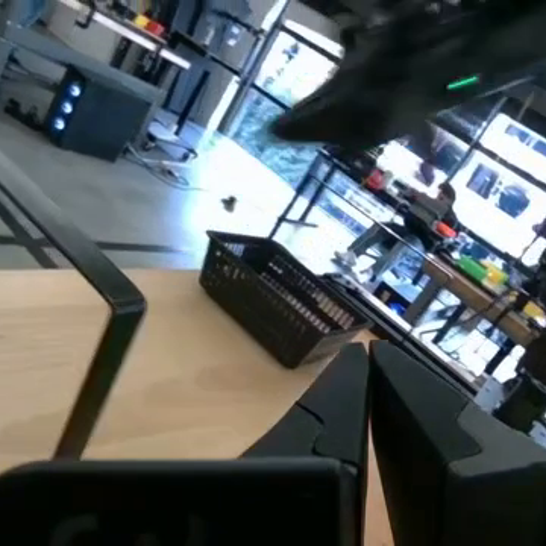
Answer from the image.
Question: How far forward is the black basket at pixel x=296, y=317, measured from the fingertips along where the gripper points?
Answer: 297 millimetres

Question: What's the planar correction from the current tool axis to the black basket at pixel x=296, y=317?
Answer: left: 32 millimetres / down: 125 millimetres

